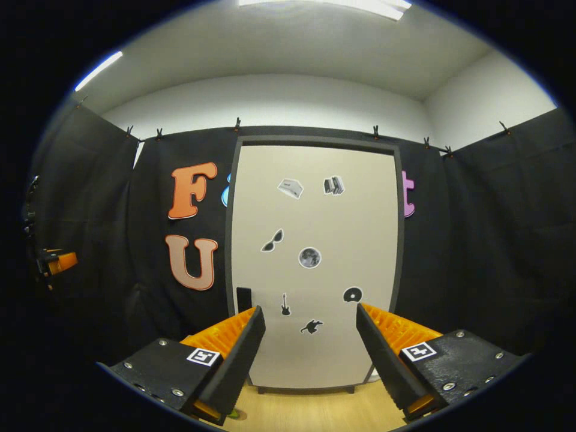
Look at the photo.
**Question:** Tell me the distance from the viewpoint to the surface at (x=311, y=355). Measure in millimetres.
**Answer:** Approximately 283 mm.

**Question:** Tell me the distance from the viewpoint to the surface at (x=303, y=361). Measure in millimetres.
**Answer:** Approximately 283 mm.

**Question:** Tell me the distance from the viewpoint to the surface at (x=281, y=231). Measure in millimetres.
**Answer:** Approximately 310 mm.

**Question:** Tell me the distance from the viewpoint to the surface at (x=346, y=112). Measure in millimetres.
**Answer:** Approximately 1328 mm.

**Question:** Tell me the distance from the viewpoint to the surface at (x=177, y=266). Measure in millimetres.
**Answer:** Approximately 798 mm.

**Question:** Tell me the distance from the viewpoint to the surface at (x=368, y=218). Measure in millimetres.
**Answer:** Approximately 306 mm.

